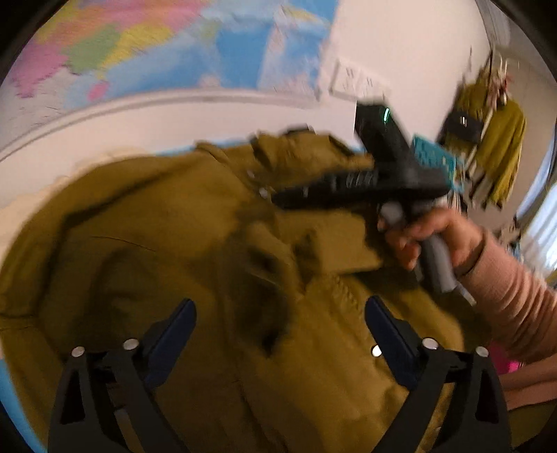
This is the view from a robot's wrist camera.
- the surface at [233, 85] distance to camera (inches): 11.8
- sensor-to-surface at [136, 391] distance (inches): 1.5
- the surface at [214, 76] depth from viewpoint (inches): 10.7
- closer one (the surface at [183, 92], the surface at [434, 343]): surface at [434, 343]
